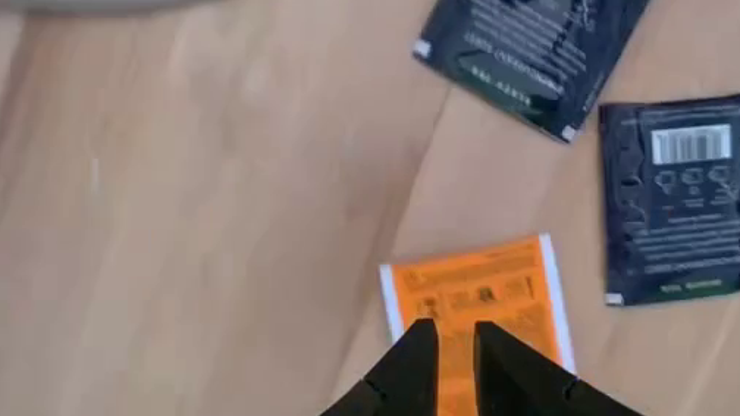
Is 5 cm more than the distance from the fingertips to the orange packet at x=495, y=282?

Nope.

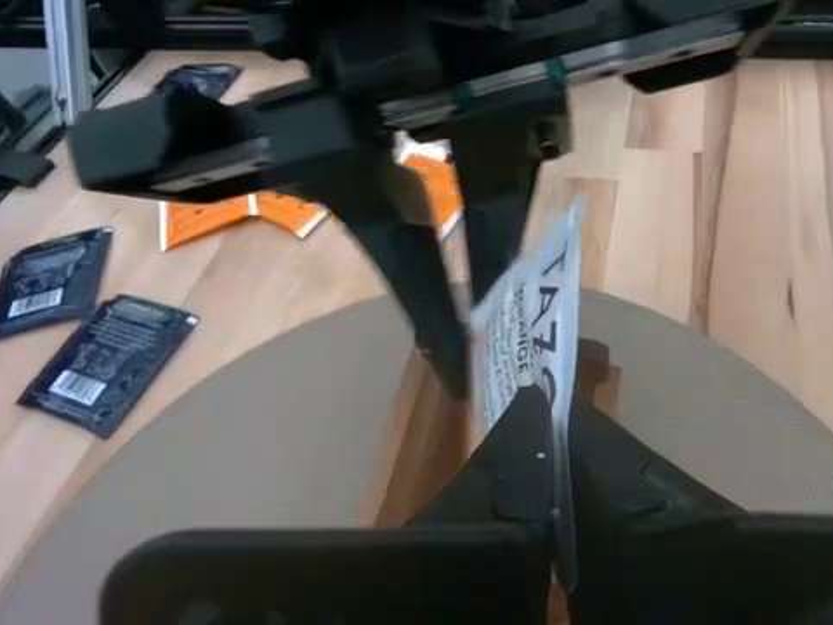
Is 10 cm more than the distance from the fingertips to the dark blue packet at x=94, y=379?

Nope.

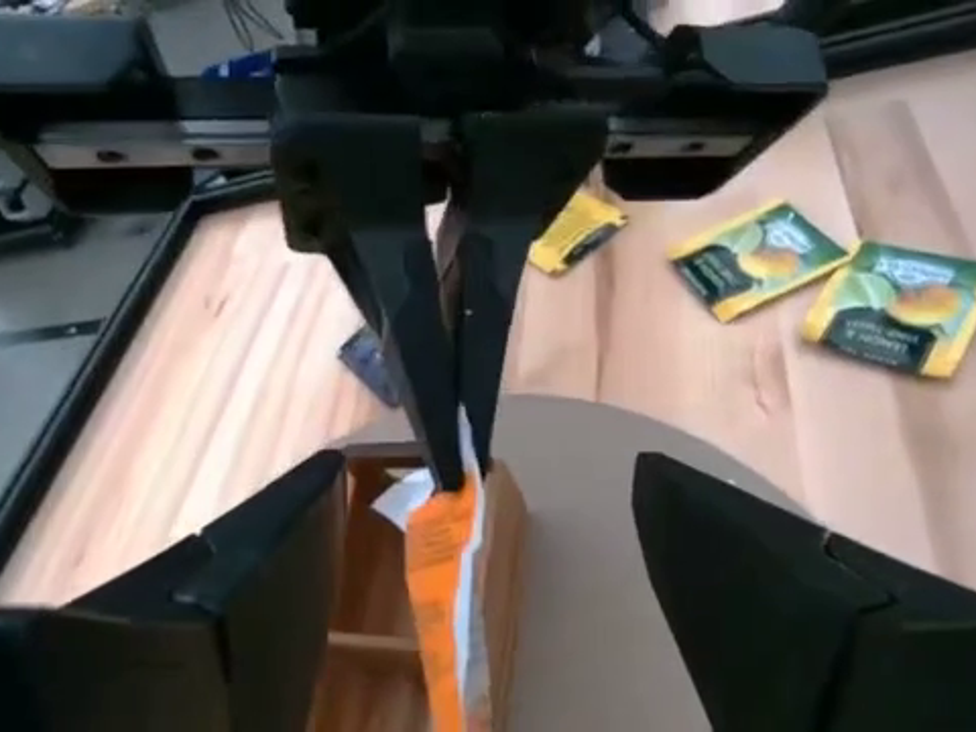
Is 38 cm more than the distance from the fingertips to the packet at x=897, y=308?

Yep.

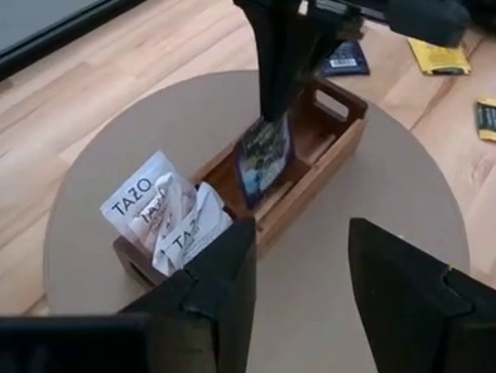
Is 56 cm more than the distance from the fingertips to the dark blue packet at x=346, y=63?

Yep.

